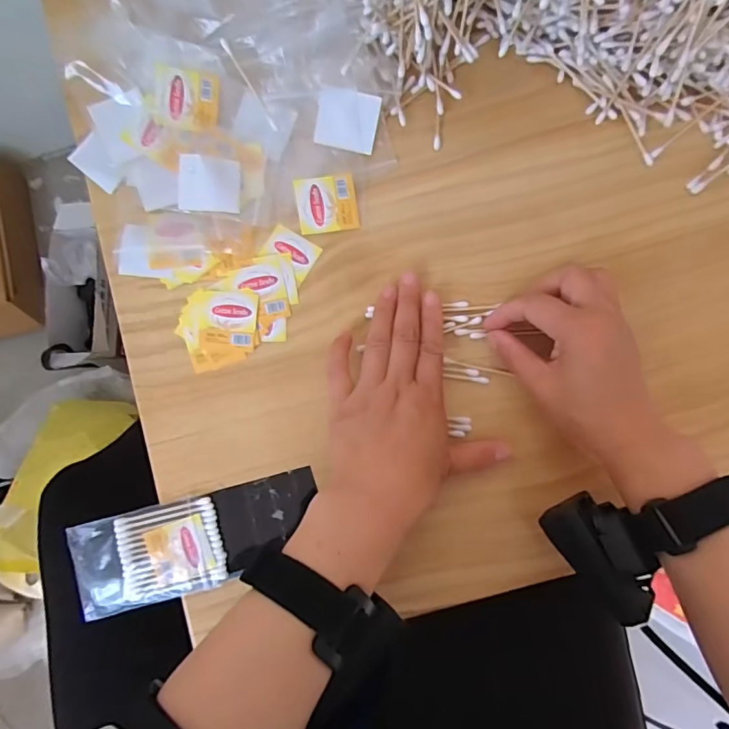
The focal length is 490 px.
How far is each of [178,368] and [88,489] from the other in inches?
7.77

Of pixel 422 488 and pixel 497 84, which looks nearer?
pixel 422 488

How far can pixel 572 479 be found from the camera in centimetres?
33.9

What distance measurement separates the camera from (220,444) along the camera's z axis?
0.350 m

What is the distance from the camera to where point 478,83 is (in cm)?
36.6

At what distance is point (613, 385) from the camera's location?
10.96 inches

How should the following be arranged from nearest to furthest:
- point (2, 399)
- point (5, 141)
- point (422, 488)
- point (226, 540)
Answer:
point (422, 488), point (226, 540), point (2, 399), point (5, 141)

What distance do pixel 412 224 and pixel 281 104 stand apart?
12.8 centimetres

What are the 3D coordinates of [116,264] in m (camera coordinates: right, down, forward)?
(-0.186, -0.075, 0.365)

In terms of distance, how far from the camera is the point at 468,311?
13.72 inches

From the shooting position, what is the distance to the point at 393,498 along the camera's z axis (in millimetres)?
275

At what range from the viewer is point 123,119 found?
0.349 metres

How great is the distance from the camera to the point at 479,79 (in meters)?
0.366

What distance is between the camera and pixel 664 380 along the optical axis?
0.345m

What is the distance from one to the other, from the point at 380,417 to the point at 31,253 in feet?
3.015

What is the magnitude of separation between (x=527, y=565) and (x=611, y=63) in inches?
13.99

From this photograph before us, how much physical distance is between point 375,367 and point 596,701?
283mm

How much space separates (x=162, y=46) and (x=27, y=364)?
0.961 m

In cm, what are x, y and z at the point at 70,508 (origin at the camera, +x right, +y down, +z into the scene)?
(-26.7, 13.1, 44.2)

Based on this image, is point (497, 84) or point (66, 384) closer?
point (497, 84)

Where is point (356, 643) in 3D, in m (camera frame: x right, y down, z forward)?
(-0.006, 0.195, 0.340)

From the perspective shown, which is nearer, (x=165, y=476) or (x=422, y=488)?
(x=422, y=488)

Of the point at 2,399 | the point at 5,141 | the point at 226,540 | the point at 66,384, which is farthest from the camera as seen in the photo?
the point at 5,141
